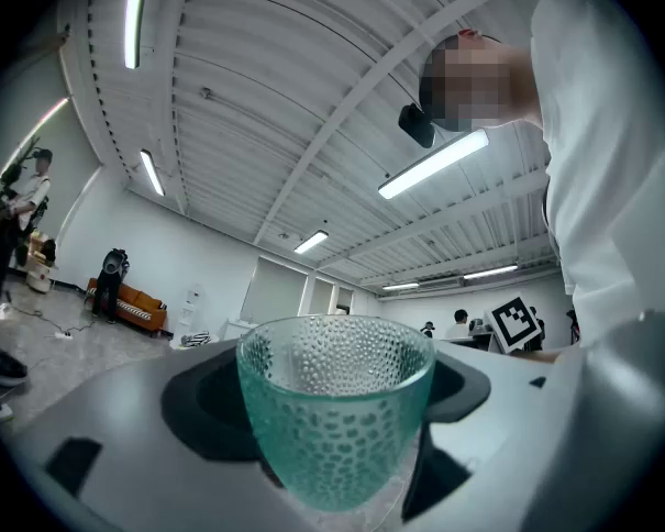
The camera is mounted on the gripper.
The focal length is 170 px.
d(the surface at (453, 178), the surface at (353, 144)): 1.25 m.
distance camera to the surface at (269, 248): 4.15 m.
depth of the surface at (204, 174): 2.10 m.
